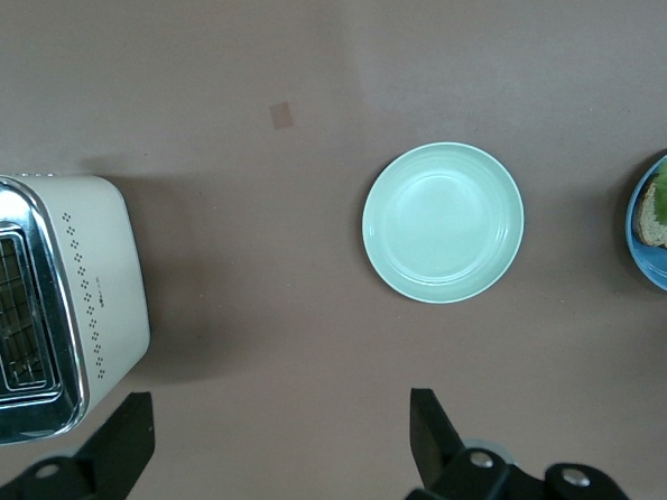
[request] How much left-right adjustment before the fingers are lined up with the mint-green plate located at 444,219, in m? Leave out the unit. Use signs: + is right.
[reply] 0.177
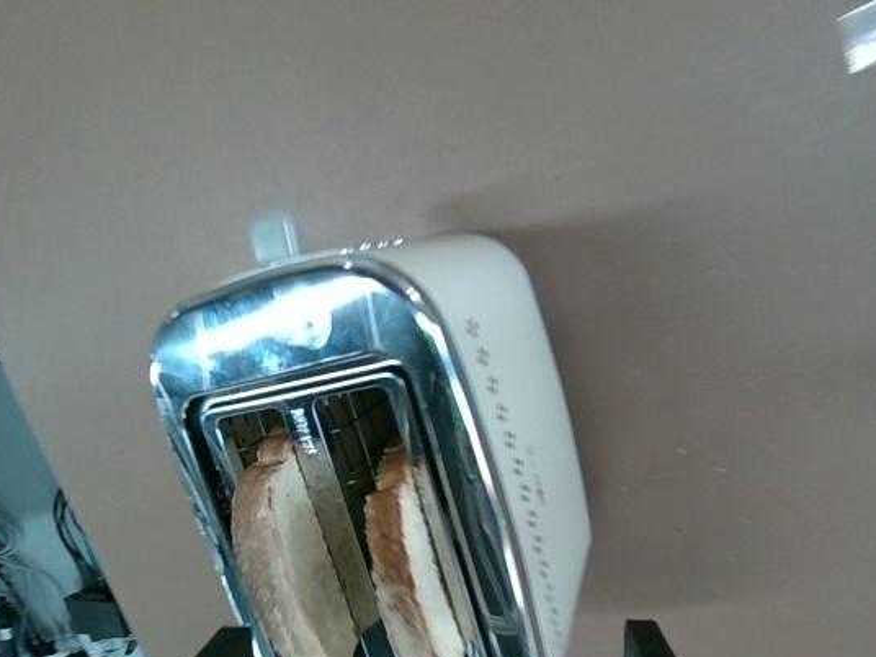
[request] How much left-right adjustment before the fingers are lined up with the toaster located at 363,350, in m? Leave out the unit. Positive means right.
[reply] -0.037
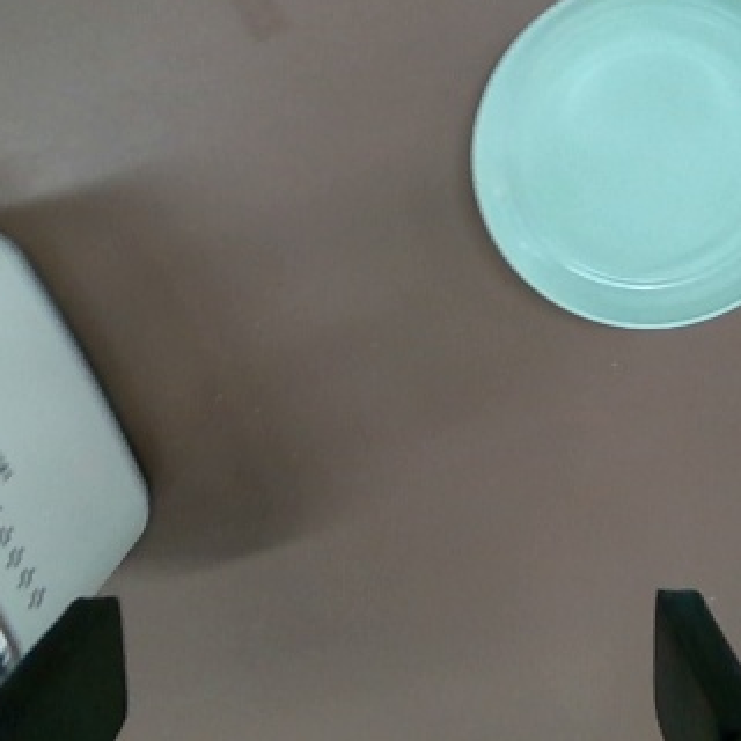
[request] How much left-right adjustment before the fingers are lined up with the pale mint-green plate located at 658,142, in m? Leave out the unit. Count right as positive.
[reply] 0.128
